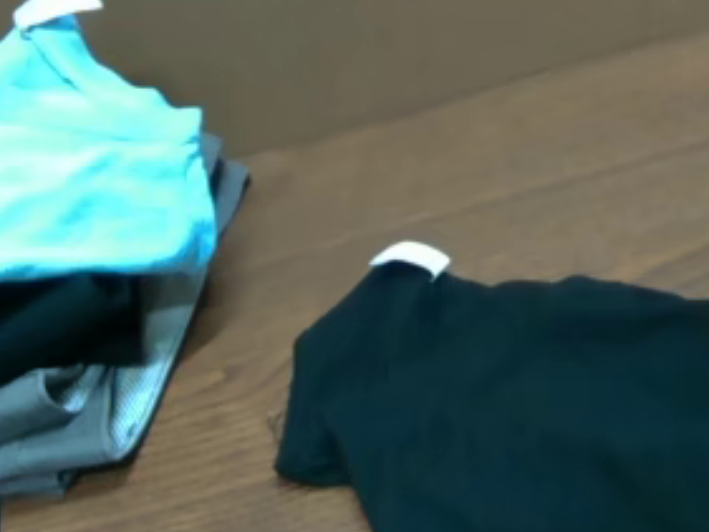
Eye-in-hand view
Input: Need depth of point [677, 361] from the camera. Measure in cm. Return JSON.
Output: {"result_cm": 32.1}
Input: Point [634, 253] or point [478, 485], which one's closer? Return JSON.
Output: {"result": "point [478, 485]"}
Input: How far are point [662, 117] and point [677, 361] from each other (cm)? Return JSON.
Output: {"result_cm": 22.8}
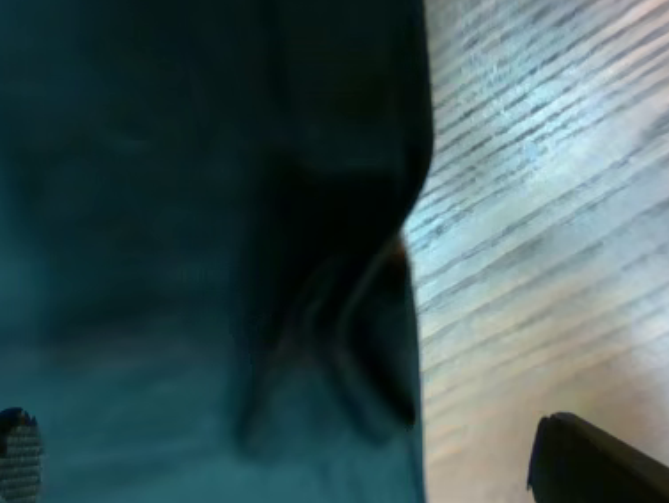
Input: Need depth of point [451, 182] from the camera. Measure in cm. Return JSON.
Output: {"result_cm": 11.4}
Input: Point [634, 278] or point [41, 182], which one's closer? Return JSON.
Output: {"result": "point [41, 182]"}
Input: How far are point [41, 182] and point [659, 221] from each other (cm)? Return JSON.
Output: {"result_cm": 12.4}
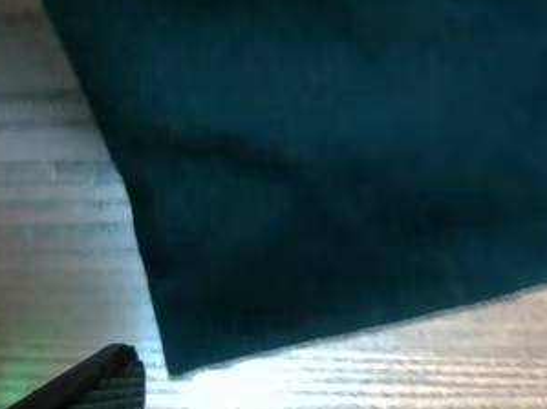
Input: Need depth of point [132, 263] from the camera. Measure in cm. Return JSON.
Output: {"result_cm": 12.7}
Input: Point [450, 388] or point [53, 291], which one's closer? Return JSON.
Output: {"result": "point [53, 291]"}
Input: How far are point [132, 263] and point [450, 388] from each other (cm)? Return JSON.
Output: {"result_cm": 9.6}
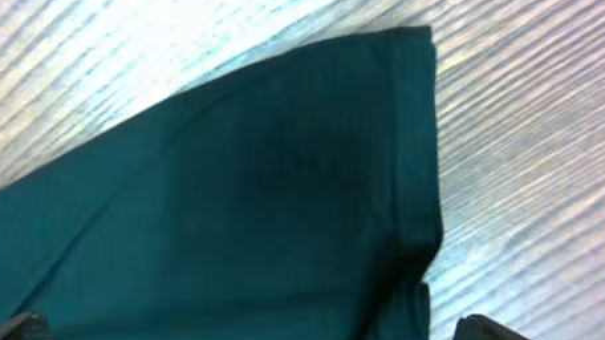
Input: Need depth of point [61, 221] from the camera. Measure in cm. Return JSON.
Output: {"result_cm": 21.6}
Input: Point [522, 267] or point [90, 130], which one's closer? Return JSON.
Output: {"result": "point [90, 130]"}
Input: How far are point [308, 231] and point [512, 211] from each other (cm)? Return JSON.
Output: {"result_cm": 10.5}
